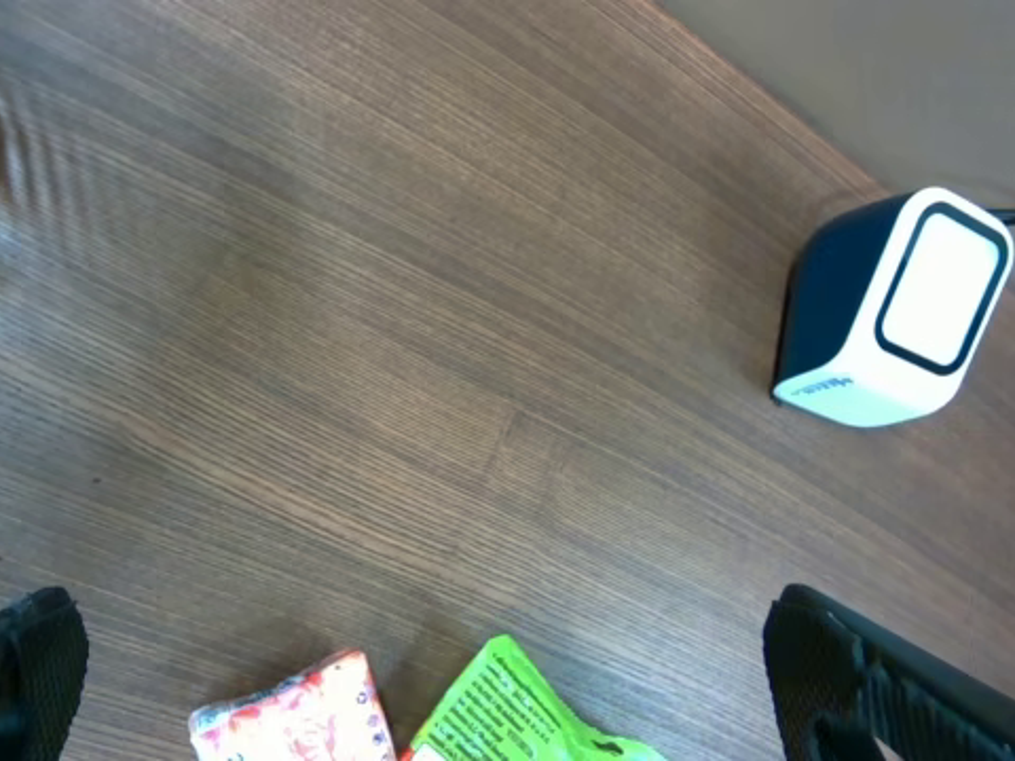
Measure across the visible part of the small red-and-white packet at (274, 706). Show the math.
Real span ≈ 6.6 cm
Edges: (212, 706), (379, 706)
Span in pixels = 379 − 212 = 167 px
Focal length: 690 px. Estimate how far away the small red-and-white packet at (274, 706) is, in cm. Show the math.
Distance = focal length × real span ÷ span in pixels = 690 × 6.6 ÷ 167 = 27.3 cm
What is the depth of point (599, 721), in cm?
35.2
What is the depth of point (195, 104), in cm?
32.4
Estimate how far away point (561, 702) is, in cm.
32.2
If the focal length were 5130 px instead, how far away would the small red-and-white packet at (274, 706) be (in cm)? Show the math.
Distance = focal length × real span ÷ span in pixels = 5130 × 6.6 ÷ 167 = 202.7 cm
